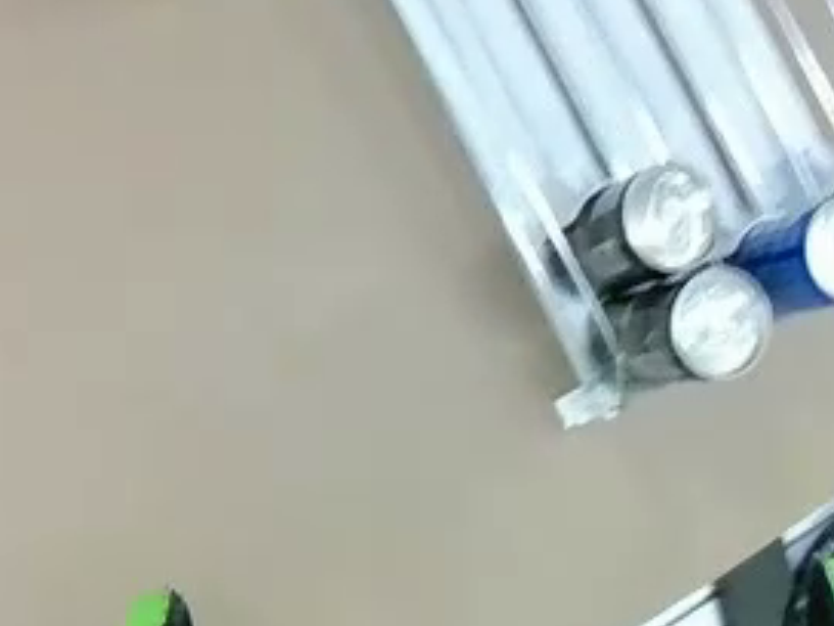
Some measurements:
Question: If the blue can at (820, 259) were shoved straight away from the silver-topped can at (648, 228), which way would it slide in the camera's view, left or right?
Answer: Right.

Question: If this photo is mirrored horizontally, which side of the silver-topped can at (648, 228) will the blue can at (820, 259) be on, right or left?
Answer: Left.

